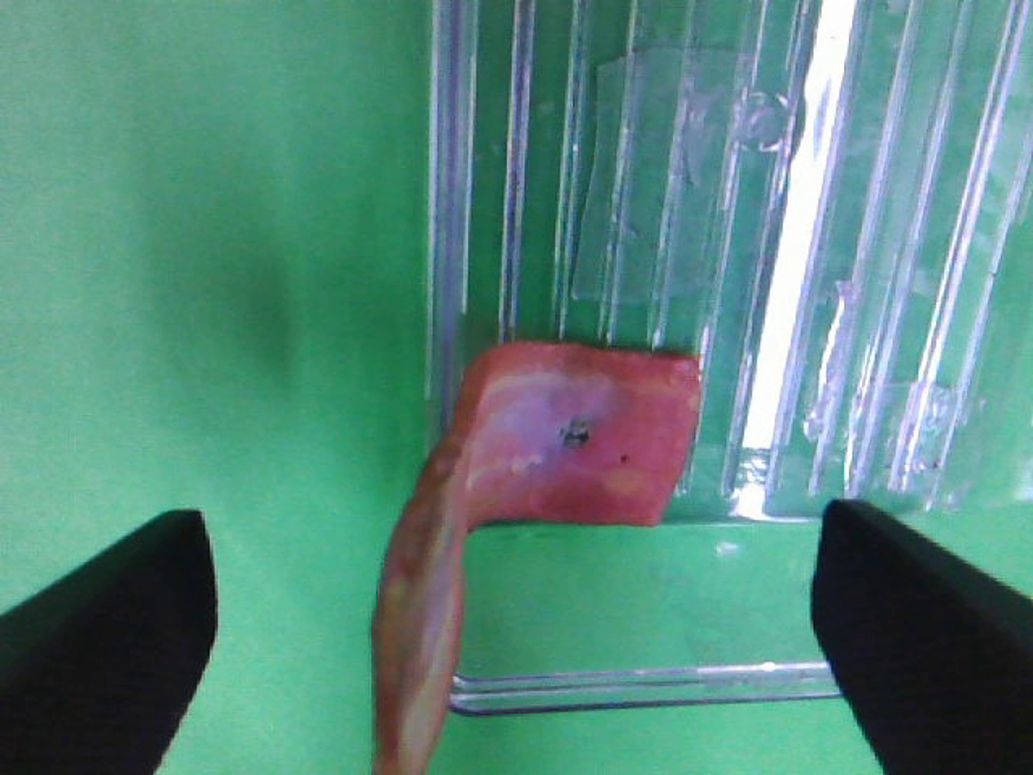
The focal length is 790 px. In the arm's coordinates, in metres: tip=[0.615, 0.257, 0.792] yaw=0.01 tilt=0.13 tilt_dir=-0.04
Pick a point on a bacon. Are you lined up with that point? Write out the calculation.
Bacon: pixel (567, 452)
Where the gripper would land: (479, 419)
Gap right in the image ~ 0.021 m
Gap up in the image ~ -0.012 m
Image right, in the arm's axes = (cos(yaw), sin(yaw)) = (cos(0.01), sin(0.01)) = (1.000, 0.010)
Image up, in the arm's axes = (-sin(yaw), cos(yaw)) = (-0.010, 1.000)
Move = gap right * image right + gap up * image up = 0.021 * (1.000, 0.010) + (-0.012) * (-0.010, 1.000) = (0.021, -0.012) m
New position = tip + move = (0.615, 0.257) + (0.021, -0.012) = (0.636, 0.245) m
Distance to move = sqrt(0.021**2 + (-0.012)**2) = 0.024 m
Lined up (within 0.02 m)? 0.024 >= 0.02, so no
